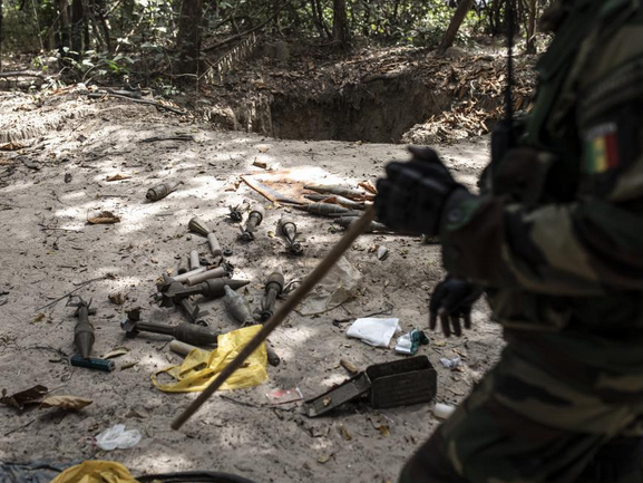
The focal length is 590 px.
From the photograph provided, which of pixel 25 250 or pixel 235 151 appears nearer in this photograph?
pixel 25 250

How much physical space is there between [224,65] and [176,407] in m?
7.71

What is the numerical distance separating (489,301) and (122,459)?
186 cm

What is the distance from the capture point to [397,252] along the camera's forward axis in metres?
4.63

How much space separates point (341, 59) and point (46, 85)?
5192 mm

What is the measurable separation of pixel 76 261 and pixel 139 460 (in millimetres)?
2321

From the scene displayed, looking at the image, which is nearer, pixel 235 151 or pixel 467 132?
pixel 235 151

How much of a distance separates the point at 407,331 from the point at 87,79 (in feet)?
22.9

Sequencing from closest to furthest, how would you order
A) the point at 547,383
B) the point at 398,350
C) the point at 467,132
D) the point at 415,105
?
1. the point at 547,383
2. the point at 398,350
3. the point at 467,132
4. the point at 415,105

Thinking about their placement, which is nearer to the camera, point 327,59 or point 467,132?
point 467,132

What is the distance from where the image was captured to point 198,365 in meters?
3.30

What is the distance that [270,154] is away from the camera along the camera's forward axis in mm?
6675

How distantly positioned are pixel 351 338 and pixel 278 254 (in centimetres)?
121

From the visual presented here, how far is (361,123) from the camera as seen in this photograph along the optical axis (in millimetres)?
10509

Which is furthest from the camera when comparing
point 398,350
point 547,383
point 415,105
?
point 415,105

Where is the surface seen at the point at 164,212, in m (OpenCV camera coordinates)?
(-1.41, -0.26, 5.25)

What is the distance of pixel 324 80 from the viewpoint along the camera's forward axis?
10349 mm

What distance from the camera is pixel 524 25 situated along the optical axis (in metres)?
11.9

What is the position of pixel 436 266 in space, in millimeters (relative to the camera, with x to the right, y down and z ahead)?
(858, 183, 4427)

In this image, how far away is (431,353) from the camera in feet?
11.5

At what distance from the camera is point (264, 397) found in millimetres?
3107

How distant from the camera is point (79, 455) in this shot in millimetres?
2660

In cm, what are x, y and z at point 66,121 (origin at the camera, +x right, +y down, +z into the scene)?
(-322, -152, 734)
